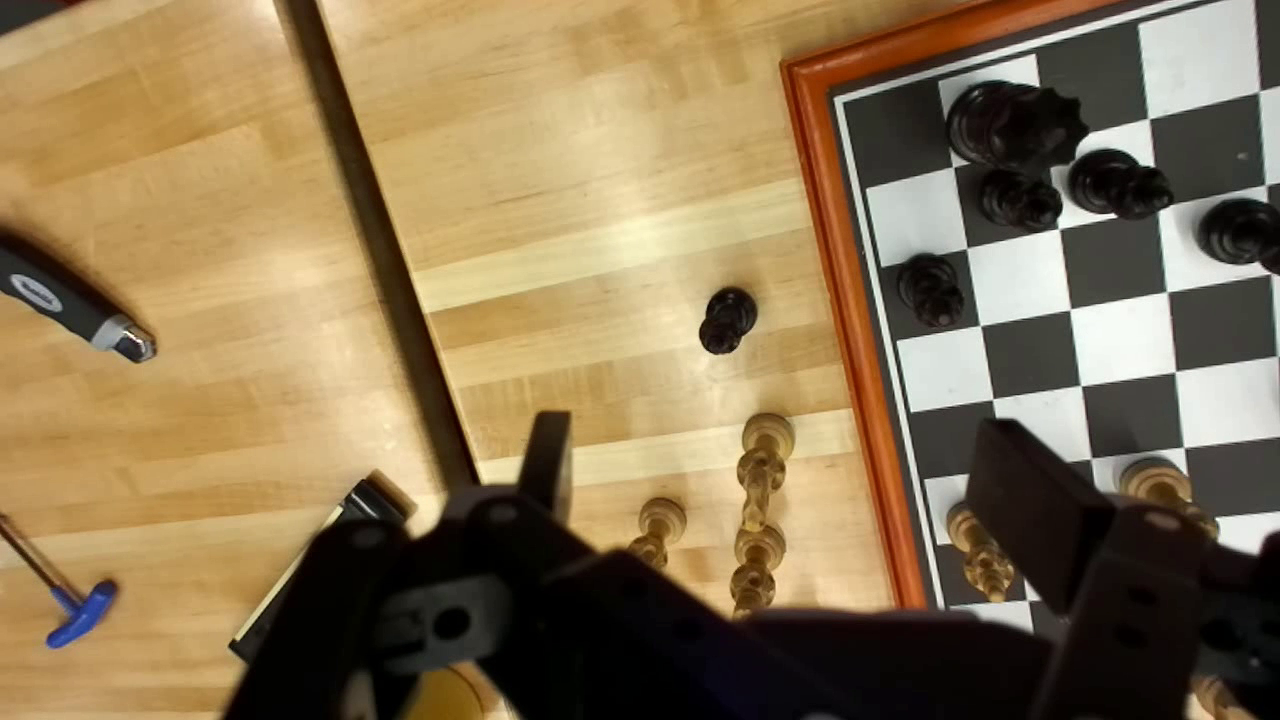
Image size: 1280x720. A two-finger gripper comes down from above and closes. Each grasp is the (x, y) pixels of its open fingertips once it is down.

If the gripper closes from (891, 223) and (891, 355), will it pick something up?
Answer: No

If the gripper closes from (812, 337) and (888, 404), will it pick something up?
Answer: No

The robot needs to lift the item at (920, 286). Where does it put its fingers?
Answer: [[884, 302], [977, 268]]

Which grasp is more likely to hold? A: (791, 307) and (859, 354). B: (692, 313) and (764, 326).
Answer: B

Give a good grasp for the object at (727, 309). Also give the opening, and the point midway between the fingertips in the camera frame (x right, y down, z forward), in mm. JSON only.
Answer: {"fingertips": [[694, 298], [765, 337]], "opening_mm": 43, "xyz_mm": [47, -23, 391]}

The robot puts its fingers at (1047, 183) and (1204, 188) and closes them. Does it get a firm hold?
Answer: No

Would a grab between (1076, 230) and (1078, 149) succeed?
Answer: No

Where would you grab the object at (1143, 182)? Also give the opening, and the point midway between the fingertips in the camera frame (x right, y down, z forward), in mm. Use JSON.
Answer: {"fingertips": [[1093, 235], [1143, 136]], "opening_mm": 42, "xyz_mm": [199, -72, 306]}

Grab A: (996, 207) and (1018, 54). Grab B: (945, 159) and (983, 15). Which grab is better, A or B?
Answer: A

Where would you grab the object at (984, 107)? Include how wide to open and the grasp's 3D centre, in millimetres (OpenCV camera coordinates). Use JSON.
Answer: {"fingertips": [[994, 199], [1041, 58]], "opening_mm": 49, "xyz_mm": [136, -83, 265]}

